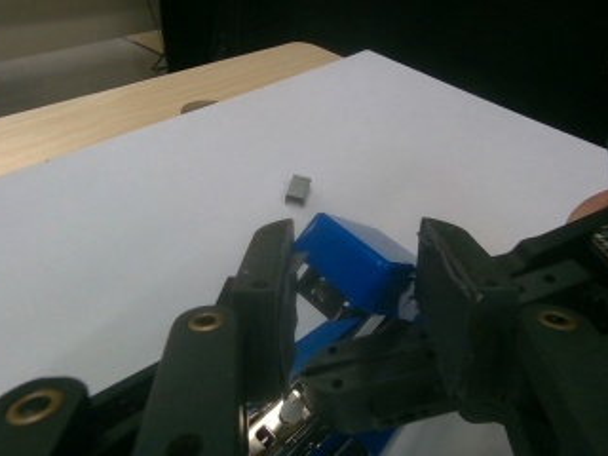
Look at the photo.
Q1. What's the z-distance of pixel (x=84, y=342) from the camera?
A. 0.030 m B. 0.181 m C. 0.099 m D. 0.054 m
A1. B

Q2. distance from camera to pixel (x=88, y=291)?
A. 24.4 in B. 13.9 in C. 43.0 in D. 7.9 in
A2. D

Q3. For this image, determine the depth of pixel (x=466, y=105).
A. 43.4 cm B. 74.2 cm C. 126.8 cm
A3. A

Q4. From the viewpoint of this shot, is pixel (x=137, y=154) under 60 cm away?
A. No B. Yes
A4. B

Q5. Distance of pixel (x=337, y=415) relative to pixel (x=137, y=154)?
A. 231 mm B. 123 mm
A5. A

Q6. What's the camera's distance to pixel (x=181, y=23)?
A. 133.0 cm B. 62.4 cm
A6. A

